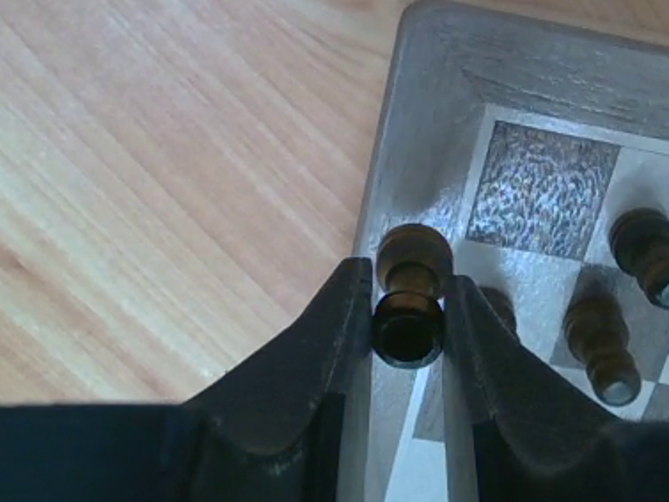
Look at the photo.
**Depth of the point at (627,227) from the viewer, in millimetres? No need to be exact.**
Depth: 173 millimetres.

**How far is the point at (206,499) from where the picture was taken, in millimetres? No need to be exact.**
44 millimetres.

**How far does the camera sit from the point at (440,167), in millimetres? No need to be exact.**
It's roughly 176 millimetres from the lens.

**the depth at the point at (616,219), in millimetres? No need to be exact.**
Close to 178 millimetres.

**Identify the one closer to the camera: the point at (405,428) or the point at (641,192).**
The point at (641,192) is the nearer one.

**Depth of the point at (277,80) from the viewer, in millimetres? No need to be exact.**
I'd estimate 195 millimetres.

